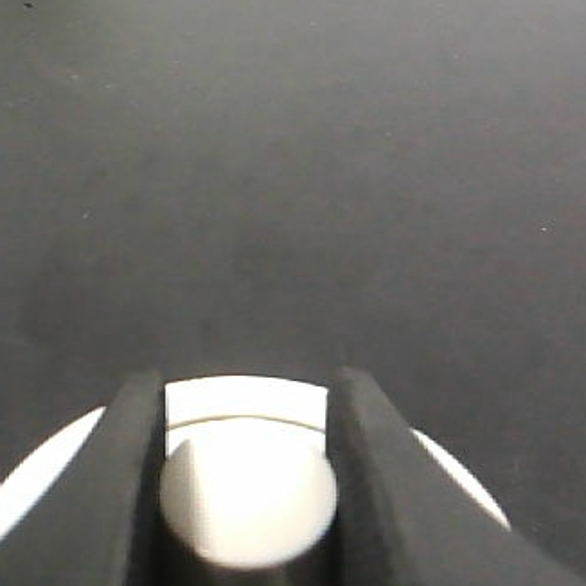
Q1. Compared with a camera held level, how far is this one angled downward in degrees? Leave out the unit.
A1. 42

